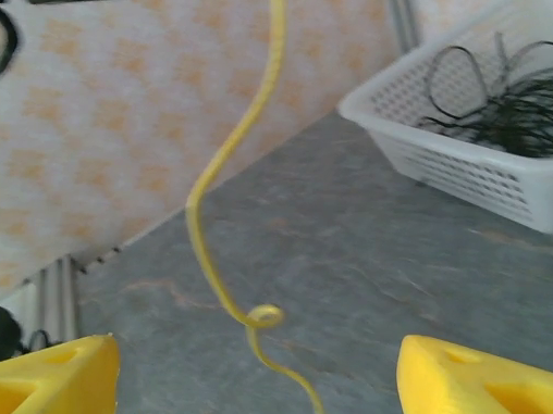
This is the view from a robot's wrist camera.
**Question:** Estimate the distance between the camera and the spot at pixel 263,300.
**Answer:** From the viewpoint of this photo, the spot at pixel 263,300 is 43.6 centimeters away.

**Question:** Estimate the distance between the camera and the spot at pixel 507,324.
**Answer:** From the viewpoint of this photo, the spot at pixel 507,324 is 32.1 centimeters away.

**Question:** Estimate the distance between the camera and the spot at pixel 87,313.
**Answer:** From the viewpoint of this photo, the spot at pixel 87,313 is 53.7 centimeters away.

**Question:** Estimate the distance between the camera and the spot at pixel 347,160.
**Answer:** From the viewpoint of this photo, the spot at pixel 347,160 is 57.7 centimeters away.

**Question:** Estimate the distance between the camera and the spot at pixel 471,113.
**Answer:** From the viewpoint of this photo, the spot at pixel 471,113 is 50.6 centimeters away.

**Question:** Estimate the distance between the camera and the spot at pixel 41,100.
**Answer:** From the viewpoint of this photo, the spot at pixel 41,100 is 58.4 centimeters away.

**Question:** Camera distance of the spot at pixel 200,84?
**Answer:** The spot at pixel 200,84 lies at roughly 67.8 centimeters from the camera.

